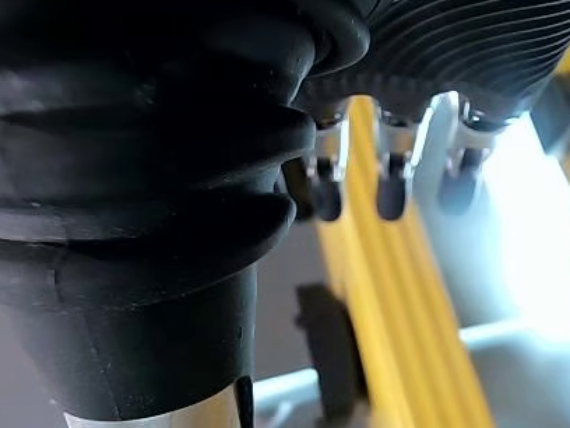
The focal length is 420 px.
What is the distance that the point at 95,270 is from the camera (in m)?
0.060

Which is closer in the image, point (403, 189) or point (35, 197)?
point (35, 197)

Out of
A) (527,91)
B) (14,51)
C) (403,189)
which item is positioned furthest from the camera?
(403,189)

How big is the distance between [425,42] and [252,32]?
4.9 centimetres

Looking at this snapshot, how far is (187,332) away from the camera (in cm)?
7.2

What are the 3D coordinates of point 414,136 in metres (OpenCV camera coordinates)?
(0.047, -0.028, 0.156)

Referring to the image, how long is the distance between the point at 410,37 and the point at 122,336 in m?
0.078

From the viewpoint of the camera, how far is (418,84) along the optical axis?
0.341ft

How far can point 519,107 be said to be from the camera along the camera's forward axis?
0.374 feet

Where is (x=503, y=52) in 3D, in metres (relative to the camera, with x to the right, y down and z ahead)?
(0.047, -0.035, 0.092)

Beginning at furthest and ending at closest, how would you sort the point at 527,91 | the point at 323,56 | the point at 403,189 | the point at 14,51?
the point at 403,189, the point at 527,91, the point at 323,56, the point at 14,51

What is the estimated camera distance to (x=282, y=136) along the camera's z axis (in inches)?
2.59

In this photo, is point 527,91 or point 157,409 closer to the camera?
point 157,409

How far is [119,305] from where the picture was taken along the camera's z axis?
0.064 metres

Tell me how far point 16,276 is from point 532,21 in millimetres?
99

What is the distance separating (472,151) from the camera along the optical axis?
148 millimetres

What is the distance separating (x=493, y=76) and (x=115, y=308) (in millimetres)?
95

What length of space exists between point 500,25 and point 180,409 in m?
0.096

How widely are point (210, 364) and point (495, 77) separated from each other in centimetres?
9.1

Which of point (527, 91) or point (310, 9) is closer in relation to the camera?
point (310, 9)

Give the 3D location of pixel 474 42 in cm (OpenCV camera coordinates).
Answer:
(4.0, -3.5, 9.1)

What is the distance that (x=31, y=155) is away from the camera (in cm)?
5.3

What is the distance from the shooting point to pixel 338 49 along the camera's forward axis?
0.232 feet
